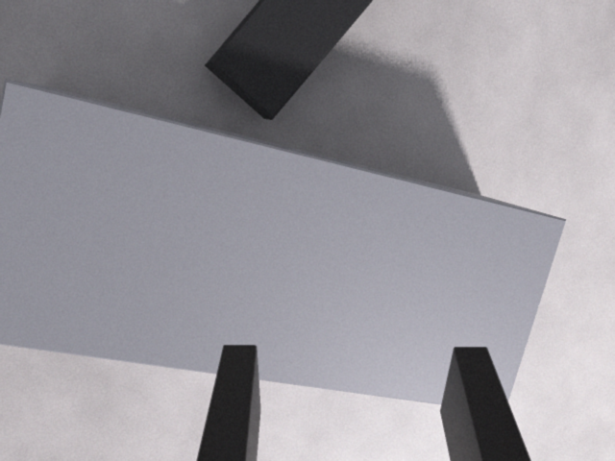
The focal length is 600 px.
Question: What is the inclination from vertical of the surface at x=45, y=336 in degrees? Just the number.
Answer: 90

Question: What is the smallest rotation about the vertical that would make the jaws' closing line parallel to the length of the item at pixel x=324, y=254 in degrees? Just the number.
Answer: 14

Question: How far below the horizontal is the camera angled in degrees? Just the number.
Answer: 72

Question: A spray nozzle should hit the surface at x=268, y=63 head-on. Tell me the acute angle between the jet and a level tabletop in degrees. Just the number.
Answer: 90

